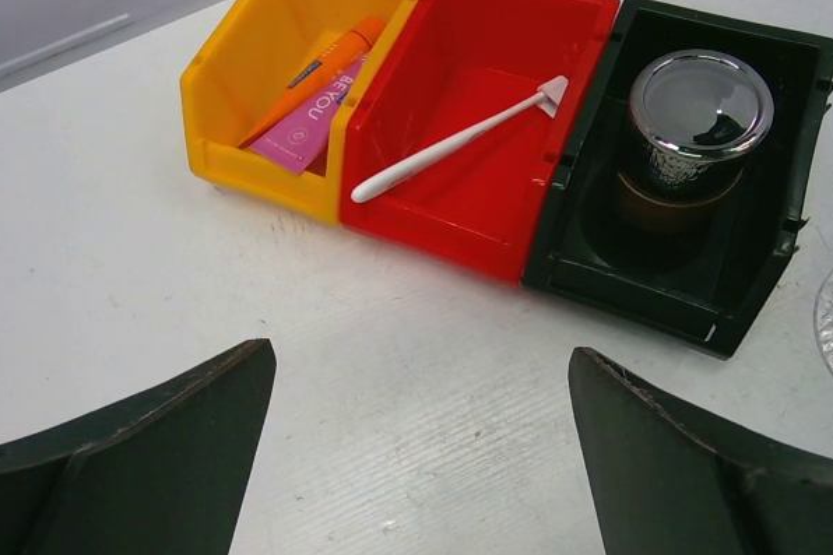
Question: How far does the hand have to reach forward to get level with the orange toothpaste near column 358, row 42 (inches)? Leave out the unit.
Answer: 12.1

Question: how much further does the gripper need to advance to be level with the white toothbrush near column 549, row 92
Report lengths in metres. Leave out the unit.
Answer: 0.268

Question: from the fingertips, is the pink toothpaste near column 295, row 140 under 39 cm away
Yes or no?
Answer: Yes

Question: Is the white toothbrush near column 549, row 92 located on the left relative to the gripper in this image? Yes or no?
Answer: No

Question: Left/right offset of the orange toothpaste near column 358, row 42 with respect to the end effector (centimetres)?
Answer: left: 5.7

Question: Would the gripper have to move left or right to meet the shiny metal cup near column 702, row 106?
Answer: right

